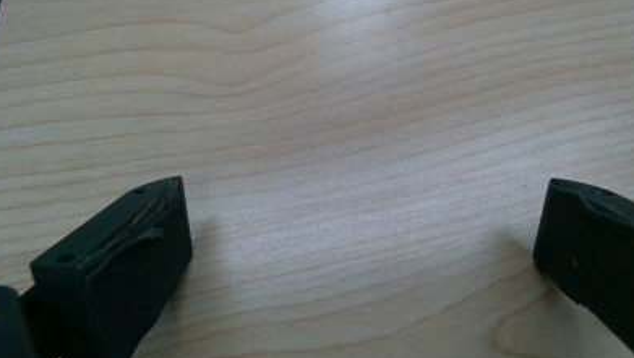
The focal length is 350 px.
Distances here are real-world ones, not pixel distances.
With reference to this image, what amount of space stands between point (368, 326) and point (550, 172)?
72mm

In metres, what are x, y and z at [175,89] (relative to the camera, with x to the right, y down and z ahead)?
(-0.049, -0.031, 0.123)

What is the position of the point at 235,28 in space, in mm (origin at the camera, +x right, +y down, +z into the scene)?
(-30, -57, 134)

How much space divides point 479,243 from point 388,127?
45mm

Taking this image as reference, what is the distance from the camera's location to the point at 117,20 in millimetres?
138

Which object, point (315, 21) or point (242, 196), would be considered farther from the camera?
point (315, 21)

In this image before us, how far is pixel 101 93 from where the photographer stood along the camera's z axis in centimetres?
12.4

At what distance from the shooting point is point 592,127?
112 mm

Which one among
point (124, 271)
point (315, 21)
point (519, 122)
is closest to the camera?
point (124, 271)

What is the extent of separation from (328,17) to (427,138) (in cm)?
6.2

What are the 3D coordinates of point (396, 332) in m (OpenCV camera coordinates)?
(0.020, 0.040, 0.089)

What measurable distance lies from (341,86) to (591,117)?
8.3 centimetres

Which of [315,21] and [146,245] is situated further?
[315,21]

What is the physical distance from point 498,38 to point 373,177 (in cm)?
7.5

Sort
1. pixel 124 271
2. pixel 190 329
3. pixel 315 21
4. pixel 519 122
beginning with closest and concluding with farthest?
pixel 124 271
pixel 190 329
pixel 519 122
pixel 315 21

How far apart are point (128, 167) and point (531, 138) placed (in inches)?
5.04

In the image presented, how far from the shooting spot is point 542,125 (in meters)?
0.112

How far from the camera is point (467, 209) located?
0.334ft

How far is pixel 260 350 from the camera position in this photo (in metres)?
0.089

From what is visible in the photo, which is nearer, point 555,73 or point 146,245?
point 146,245

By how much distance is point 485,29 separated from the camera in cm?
13.0

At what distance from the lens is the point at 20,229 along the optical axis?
0.344ft

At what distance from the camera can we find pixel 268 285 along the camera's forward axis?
9.5 cm
